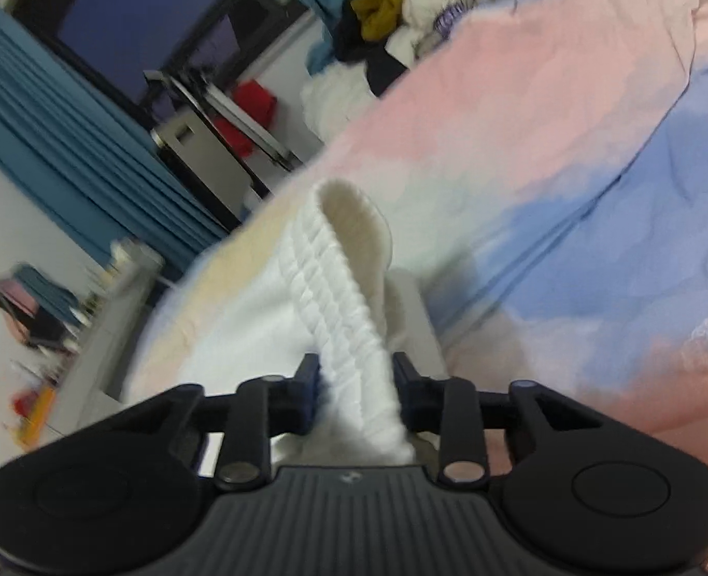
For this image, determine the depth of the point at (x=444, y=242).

Looks like 29.9cm.

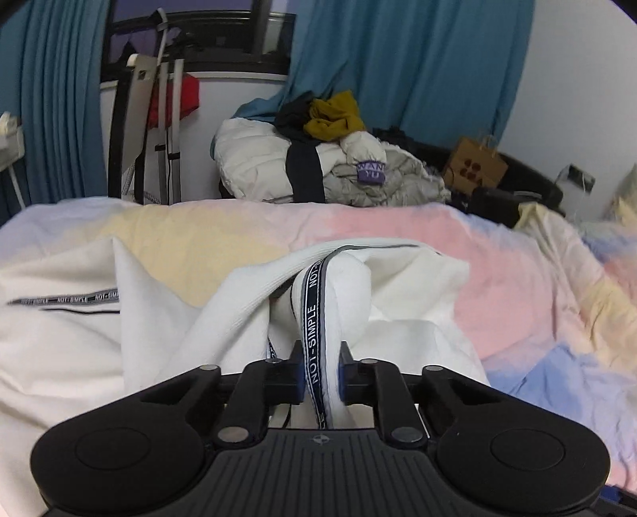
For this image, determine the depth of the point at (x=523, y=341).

Looks like 39.4cm.

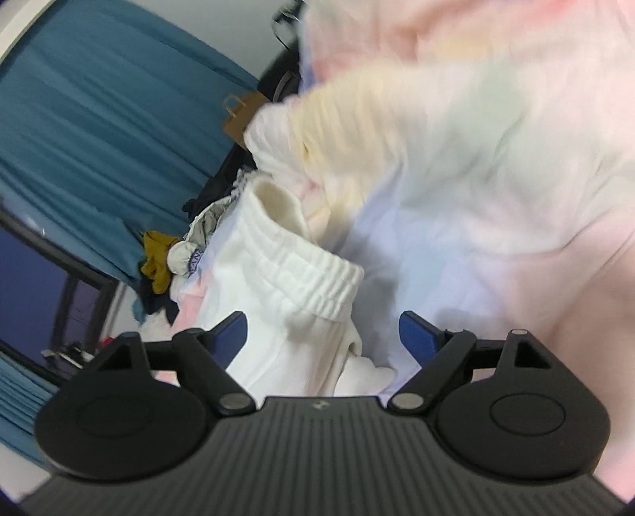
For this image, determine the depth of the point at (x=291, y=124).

Looks like 40.6cm.

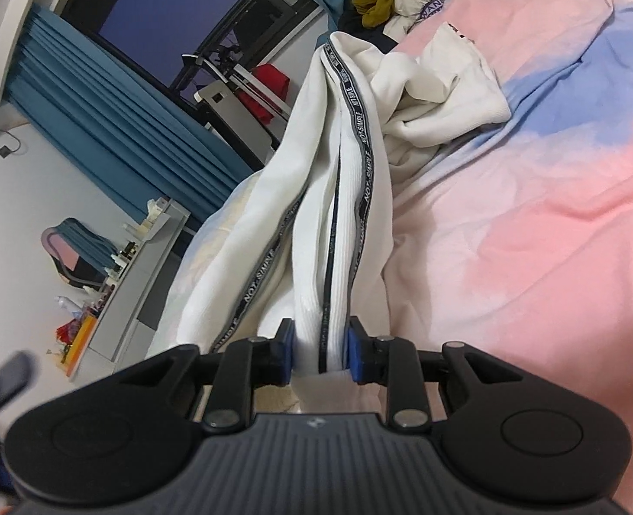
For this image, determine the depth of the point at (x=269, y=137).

Looks like 139.5cm.

